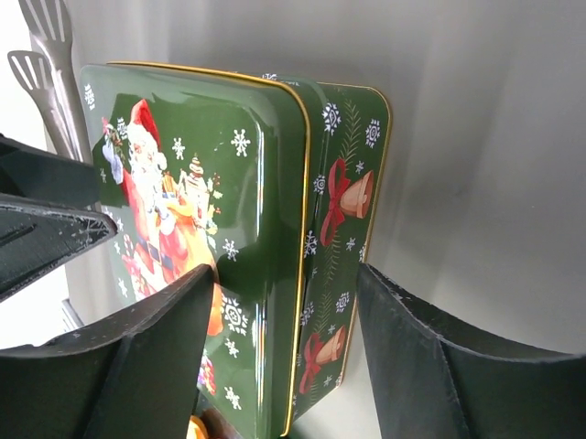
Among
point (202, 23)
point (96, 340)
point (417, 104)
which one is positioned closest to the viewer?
point (96, 340)

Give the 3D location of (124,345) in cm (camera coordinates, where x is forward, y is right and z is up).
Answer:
(7.0, -3.3, -2.4)

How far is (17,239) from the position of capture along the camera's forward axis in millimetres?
172

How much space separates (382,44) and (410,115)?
0.104 feet

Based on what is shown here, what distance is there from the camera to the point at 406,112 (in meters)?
0.144

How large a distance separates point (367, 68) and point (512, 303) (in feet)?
0.359

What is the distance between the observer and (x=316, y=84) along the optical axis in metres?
0.127

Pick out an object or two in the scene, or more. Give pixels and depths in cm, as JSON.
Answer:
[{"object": "tin", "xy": [229, 209], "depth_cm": 12.8}]

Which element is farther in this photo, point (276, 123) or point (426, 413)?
point (276, 123)

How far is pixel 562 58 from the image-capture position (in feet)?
0.351

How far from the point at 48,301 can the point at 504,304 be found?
2.784ft

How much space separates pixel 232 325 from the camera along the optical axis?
0.150 meters

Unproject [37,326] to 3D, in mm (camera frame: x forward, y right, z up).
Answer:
(738, -532, -216)

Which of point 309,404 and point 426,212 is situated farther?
point 309,404

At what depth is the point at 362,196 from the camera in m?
0.153

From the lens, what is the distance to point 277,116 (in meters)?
0.110

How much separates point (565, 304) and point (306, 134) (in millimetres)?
104

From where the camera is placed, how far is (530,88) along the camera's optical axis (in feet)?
0.373
